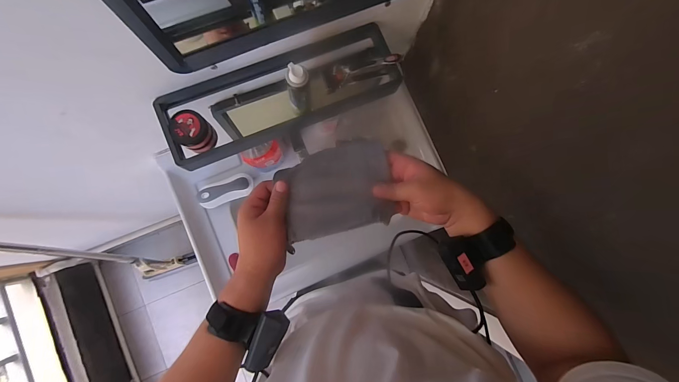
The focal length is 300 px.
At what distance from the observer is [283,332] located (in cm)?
37.4

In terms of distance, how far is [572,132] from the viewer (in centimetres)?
38.7

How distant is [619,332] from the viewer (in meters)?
0.427

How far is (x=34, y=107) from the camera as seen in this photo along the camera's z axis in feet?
2.717

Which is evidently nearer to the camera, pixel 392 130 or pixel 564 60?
pixel 564 60

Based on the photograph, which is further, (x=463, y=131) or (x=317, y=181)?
(x=463, y=131)

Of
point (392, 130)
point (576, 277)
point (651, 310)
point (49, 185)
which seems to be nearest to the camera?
point (651, 310)

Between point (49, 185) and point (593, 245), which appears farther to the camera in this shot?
point (49, 185)

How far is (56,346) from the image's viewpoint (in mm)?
1202

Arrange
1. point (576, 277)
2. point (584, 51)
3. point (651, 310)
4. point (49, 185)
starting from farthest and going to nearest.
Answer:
point (49, 185) > point (576, 277) > point (651, 310) > point (584, 51)

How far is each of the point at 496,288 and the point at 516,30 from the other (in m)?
0.342

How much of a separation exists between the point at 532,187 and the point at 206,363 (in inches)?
20.90

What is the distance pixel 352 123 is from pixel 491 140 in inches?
14.32

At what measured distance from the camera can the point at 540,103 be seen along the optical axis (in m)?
0.415

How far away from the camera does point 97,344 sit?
130.1 centimetres

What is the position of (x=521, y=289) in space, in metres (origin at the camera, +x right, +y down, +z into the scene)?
(0.226, 0.122, 0.378)

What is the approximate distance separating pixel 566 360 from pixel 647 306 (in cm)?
14.3

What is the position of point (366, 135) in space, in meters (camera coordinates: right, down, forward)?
(0.073, -0.147, 0.812)

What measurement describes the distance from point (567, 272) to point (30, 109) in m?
1.291

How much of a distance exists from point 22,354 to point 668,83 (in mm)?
1797

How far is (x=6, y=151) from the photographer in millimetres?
774

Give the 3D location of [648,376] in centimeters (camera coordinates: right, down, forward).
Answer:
(31.3, 18.7, 30.7)

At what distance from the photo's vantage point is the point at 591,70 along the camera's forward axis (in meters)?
0.337
